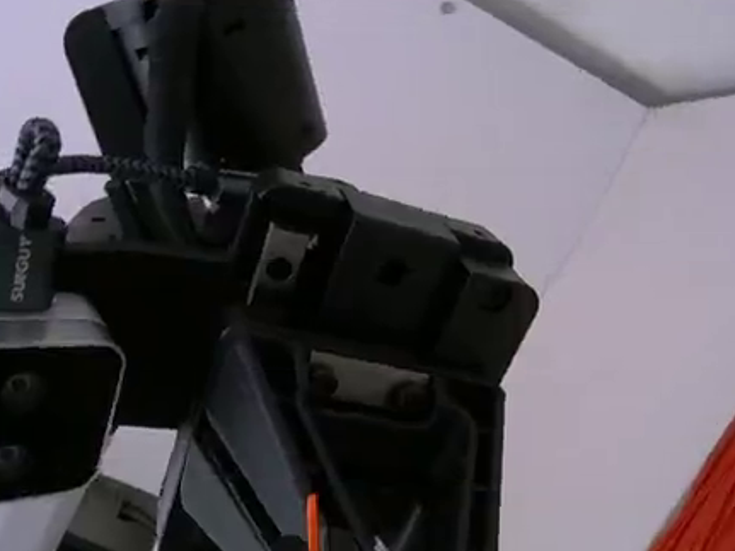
i need the depth for the surface at <677, 527>
Answer in cm. Leave out the unit.
54.2

Need depth of the surface at <268, 270> from the camera. Answer in cm. Leave out the unit.
15.2

Straight-line distance, the surface at <23, 268> to the surface at <454, 275> (cm)? Leave out the unit.
9.2

Checking: how far is the surface at <23, 268> from my camera right now (cm)? Leave out the unit.
12.7

Depth reading at the surface at <567, 539> (cm)? Leave out the unit.
65.4

How far is the surface at <677, 527> located from the surface at <401, 318> (cm)? Leave out the unit.
49.3

How far from the surface at <268, 270> is the surface at <567, 539> (cm)? Leave out the unit.
60.6

